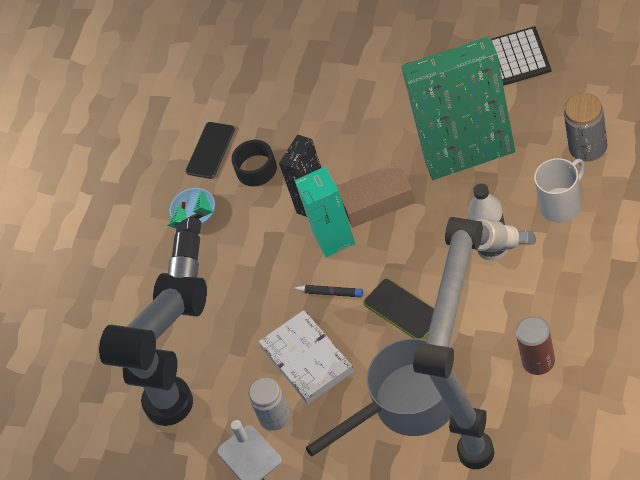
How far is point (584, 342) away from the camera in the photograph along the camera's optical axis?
3.857 m

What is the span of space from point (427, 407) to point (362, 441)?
14.5 centimetres

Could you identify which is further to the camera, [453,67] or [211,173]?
[211,173]

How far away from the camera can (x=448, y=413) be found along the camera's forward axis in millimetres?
3800

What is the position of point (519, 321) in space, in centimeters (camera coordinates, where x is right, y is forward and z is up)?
(40.2, 391.2, -16.4)

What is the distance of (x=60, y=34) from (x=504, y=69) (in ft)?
3.530

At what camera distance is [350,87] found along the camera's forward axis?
433.0 centimetres

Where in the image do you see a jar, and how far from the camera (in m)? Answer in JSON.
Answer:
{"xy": [269, 404], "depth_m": 3.794}

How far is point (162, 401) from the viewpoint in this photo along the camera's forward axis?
3890 mm

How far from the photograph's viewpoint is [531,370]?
150.51 inches

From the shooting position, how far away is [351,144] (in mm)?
4241

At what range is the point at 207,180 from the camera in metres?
4.262

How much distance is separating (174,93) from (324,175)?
1.991 feet

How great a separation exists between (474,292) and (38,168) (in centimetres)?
106.6

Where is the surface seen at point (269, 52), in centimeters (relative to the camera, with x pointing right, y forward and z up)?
(-11.5, 443.2, 42.8)

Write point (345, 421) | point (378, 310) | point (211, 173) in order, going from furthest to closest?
point (211, 173)
point (378, 310)
point (345, 421)

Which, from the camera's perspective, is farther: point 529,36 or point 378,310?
point 529,36

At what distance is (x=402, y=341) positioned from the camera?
383.0 centimetres
